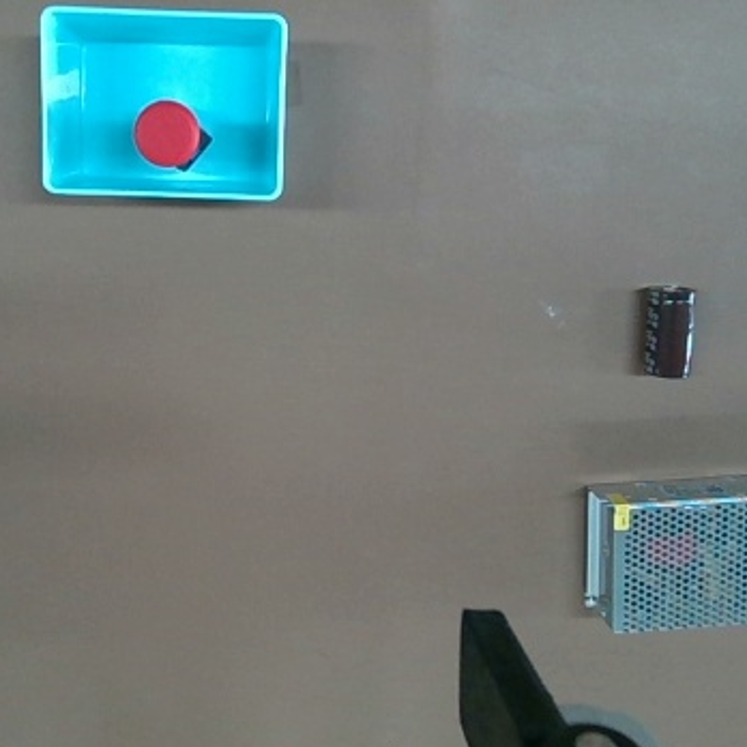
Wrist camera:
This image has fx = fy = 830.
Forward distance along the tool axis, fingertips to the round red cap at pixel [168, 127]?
In the gripper's forward direction, the gap from the tips to the round red cap at pixel [168, 127] measures 335 millimetres.

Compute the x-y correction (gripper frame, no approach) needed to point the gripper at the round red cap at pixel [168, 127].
To center the round red cap at pixel [168, 127] on the tool axis, the gripper moves 51 millimetres to the left and 145 millimetres up.

